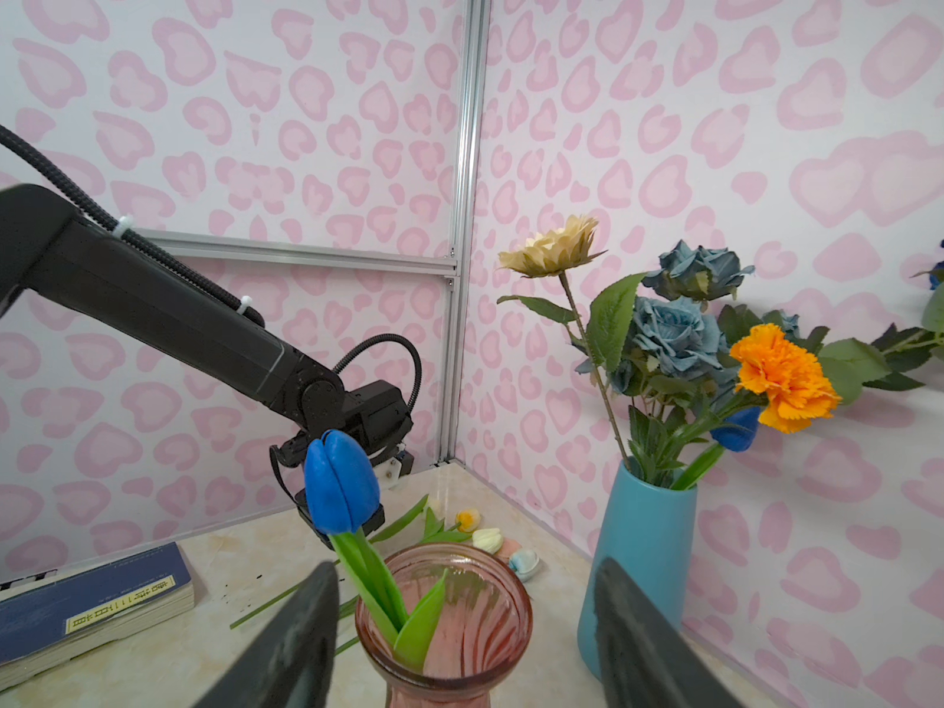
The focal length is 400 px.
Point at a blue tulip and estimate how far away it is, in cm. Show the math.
Pixel: (344, 492)
Opposite edges: (305, 485), (376, 478)
Size in pixels = √((376 - 305)² + (485 - 478)²) = 71 px
Physical size ≈ 3.1 cm
Distance from the camera = focal length · physical size / size in pixels = 400 · 3.1 / 71 = 17.5 cm
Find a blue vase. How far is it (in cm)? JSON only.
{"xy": [651, 514], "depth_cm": 37.0}
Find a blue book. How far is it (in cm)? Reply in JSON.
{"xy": [64, 613], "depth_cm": 42.2}
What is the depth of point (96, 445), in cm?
56.1
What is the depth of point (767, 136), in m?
0.435
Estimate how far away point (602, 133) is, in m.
0.590
